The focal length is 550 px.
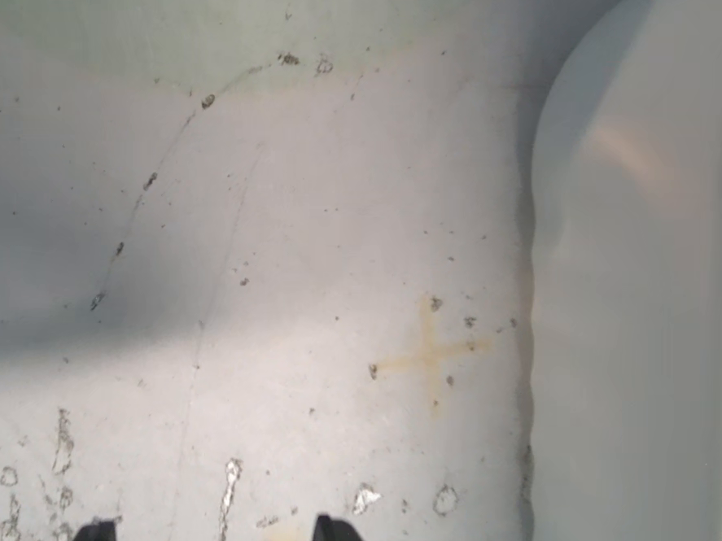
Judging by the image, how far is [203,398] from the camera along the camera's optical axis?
13.9 cm

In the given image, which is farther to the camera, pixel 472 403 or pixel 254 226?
pixel 472 403

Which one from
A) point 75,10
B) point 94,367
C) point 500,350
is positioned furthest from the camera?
point 500,350

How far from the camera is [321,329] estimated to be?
144mm

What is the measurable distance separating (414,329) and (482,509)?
0.177 ft

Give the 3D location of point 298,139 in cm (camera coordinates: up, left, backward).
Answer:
(3.0, 1.6, -13.0)

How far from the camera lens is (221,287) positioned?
5.24 inches

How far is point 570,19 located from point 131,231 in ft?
0.38

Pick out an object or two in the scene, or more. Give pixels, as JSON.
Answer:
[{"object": "box wall", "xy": [650, 290]}]

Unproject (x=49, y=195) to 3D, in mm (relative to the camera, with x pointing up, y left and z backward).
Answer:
(16, 73, -114)

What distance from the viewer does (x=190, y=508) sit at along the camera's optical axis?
14.5 centimetres

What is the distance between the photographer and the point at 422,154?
0.464ft

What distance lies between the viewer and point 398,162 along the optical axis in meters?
0.14

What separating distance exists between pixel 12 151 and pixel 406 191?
96 millimetres

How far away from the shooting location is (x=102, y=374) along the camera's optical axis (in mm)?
129

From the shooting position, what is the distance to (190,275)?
130 millimetres

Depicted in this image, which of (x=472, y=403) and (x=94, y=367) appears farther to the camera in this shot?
(x=472, y=403)
